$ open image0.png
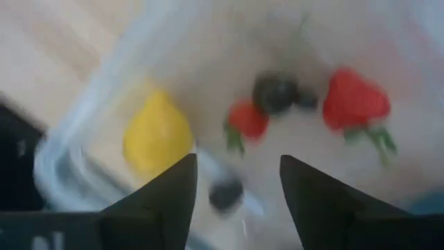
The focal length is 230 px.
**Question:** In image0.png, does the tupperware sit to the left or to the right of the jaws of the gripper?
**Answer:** Left.

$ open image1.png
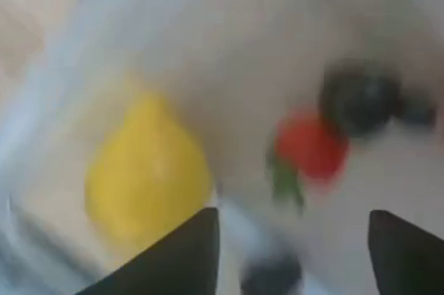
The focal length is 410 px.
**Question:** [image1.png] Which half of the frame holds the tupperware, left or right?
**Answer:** Left.

